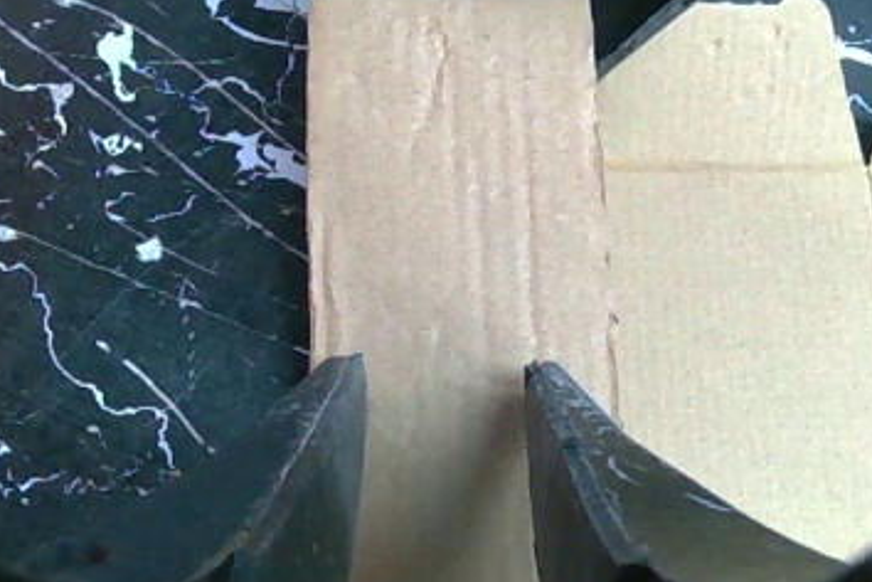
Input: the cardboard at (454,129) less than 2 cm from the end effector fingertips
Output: No
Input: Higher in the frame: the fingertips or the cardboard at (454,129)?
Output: The cardboard at (454,129)
